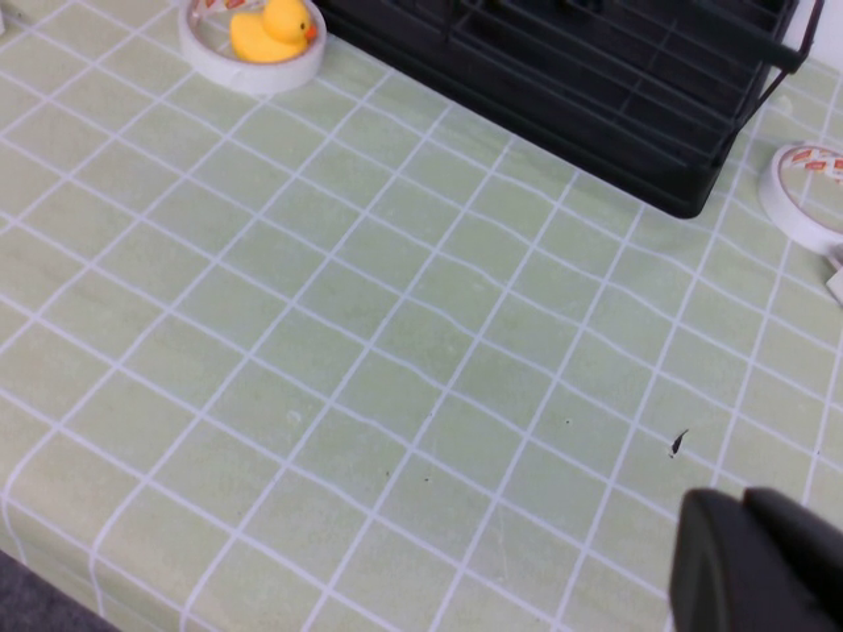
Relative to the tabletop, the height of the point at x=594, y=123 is 1 inch.
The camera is 14 inches above the tabletop.
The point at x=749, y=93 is 1 inch above the tabletop.
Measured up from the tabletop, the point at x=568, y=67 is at 1 inch.
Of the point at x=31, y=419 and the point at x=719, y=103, the point at x=719, y=103 is higher.
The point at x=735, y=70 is 1 inch above the tabletop.
